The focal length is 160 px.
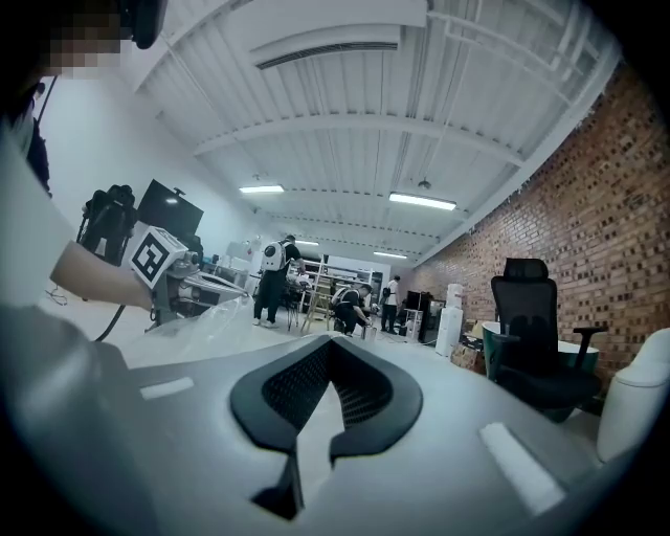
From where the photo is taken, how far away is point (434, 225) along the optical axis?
3.568 meters

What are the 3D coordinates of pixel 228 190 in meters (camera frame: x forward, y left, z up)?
(3.568, 2.817, 1.956)

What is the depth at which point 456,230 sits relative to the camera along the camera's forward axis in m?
3.028

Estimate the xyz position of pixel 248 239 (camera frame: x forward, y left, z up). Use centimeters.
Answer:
(457.9, 266.6, 74.2)

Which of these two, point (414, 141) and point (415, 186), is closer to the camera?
point (414, 141)

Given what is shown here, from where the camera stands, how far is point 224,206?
3.568m

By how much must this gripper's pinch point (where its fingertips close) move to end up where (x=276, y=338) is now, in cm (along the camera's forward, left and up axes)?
(175.9, 72.9, -92.6)

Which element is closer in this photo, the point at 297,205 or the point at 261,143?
the point at 261,143

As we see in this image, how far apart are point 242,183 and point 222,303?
4.452 m

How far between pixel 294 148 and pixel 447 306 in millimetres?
3888

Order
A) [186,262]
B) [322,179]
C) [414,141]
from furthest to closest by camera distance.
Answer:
[322,179], [414,141], [186,262]

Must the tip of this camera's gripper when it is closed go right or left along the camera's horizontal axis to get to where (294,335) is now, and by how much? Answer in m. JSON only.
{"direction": "left", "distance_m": 0.576}

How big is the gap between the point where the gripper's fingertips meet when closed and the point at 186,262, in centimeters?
27.1

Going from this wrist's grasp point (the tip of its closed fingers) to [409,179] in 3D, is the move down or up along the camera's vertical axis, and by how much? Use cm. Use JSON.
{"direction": "up", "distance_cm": 153.0}

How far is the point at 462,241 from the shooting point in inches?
110.08

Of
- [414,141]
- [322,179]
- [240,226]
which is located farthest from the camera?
[240,226]

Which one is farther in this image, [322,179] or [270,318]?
[322,179]

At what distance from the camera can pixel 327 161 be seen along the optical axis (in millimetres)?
2531

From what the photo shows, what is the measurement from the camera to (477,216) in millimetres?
2276

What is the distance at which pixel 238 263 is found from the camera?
3.086 meters

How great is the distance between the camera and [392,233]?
177.18 inches

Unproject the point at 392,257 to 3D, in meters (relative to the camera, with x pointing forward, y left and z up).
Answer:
(5.355, -2.035, 0.208)

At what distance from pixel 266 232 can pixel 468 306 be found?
5956 millimetres

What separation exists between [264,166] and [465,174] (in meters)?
3.728

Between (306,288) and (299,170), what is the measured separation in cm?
229.1

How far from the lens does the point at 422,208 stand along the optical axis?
307.5cm

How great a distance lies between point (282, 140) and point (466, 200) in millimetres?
3529
